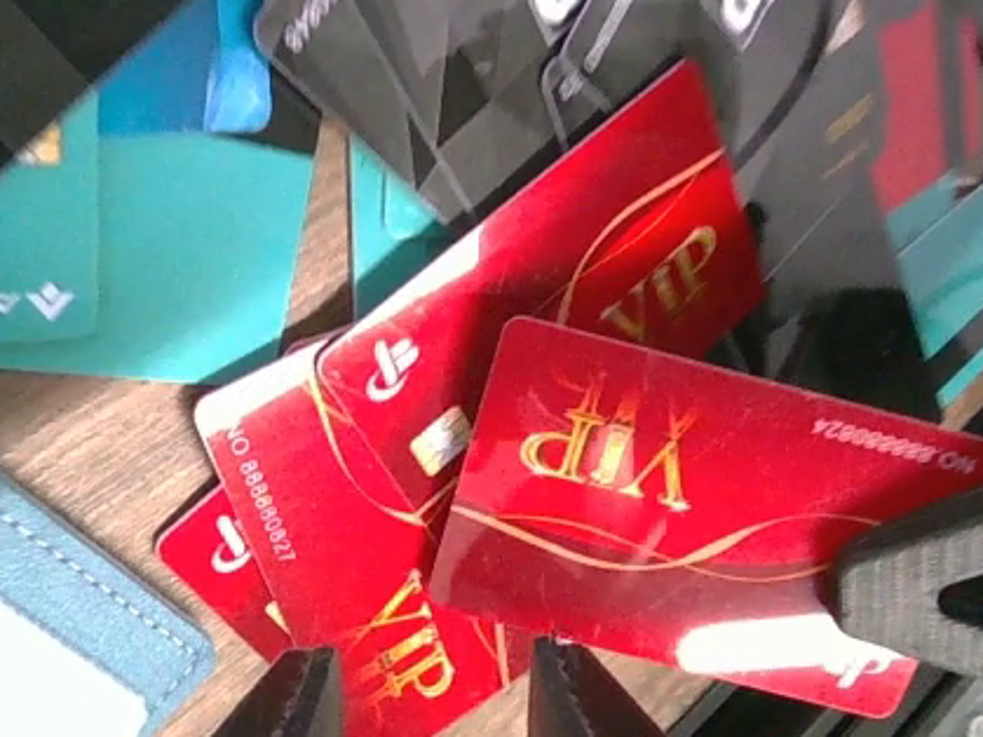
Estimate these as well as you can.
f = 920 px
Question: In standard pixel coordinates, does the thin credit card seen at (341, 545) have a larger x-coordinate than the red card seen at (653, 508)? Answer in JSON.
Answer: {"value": "no"}

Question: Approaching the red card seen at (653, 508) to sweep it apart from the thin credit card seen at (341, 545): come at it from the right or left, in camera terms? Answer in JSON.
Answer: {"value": "left"}

